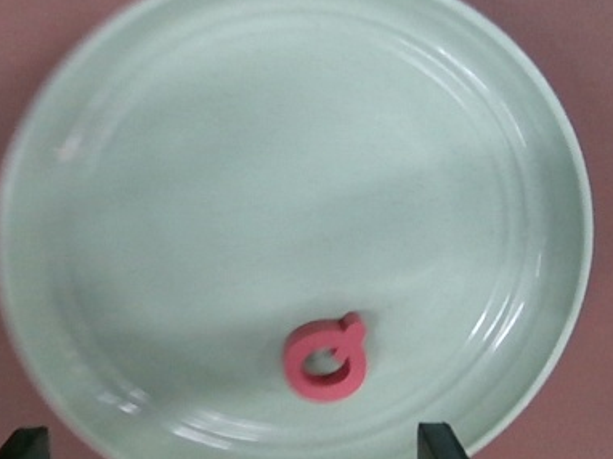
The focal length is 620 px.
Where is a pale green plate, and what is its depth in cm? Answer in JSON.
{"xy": [239, 142], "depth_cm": 21.4}
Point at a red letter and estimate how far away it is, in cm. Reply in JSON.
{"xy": [323, 355], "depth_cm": 23.8}
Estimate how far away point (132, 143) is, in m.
0.213
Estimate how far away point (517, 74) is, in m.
0.190
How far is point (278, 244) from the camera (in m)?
0.226
